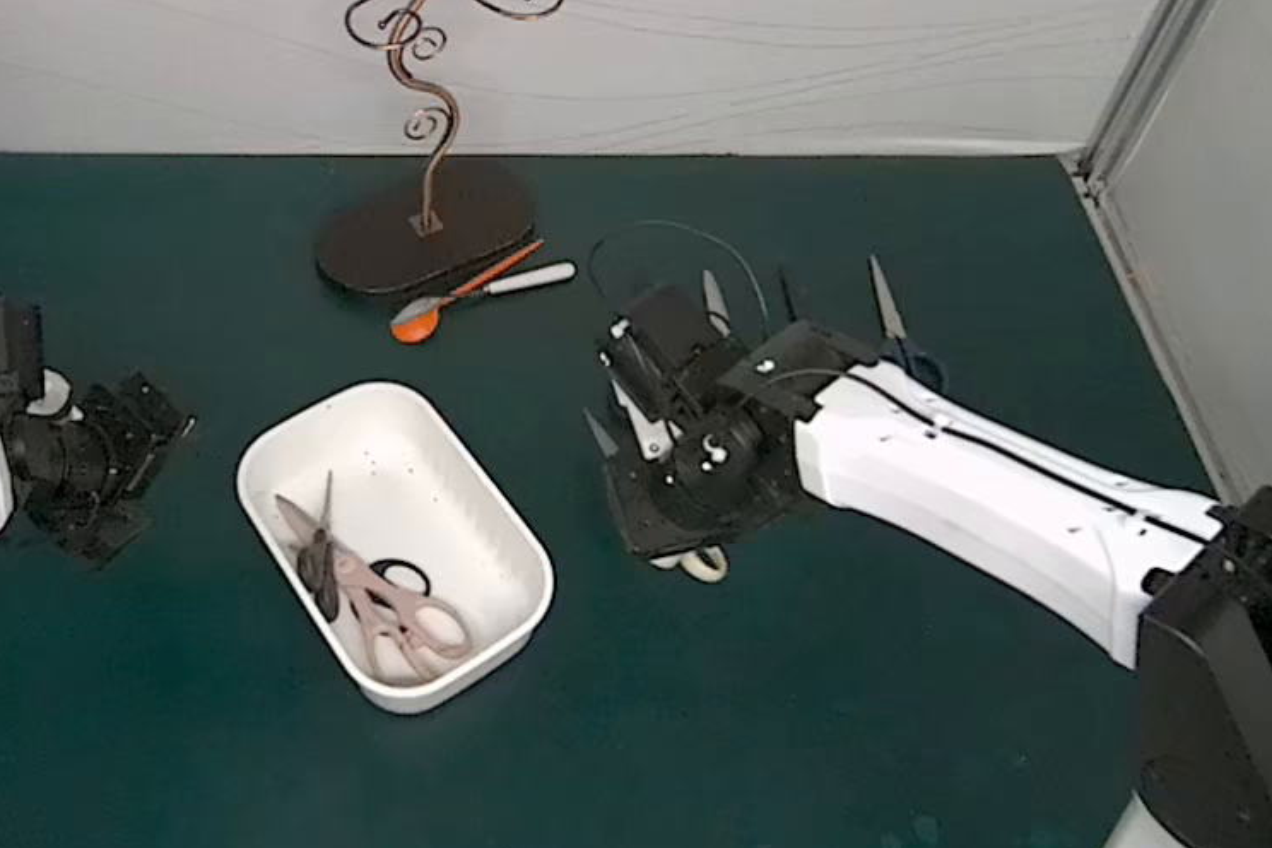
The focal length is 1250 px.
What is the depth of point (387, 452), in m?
1.025
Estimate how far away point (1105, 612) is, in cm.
50.0
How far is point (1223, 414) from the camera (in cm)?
109.9
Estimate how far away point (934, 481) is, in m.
0.560
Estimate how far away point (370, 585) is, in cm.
93.9
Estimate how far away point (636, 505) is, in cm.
79.1
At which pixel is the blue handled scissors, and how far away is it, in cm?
(893, 322), 111.5 cm
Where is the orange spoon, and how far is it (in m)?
(414, 322), 1.108 m
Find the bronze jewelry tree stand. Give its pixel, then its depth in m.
(443, 229), 1.165 m
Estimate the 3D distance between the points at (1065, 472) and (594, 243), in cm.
65.9
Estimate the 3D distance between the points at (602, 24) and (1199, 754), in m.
0.834
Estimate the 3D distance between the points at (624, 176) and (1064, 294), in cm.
41.6
